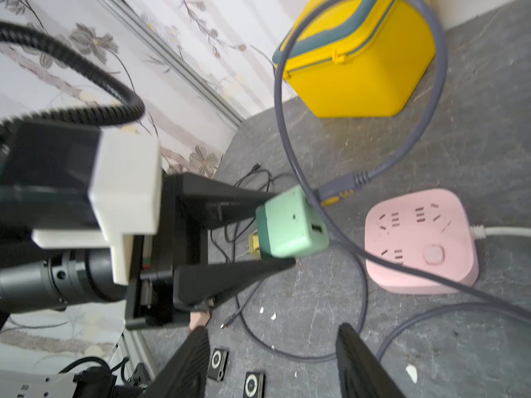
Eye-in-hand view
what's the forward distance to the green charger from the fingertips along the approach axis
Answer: approximately 65 millimeters
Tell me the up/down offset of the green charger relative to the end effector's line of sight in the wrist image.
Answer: 10 millimeters up
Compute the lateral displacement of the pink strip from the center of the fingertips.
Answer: 150 millimeters to the right
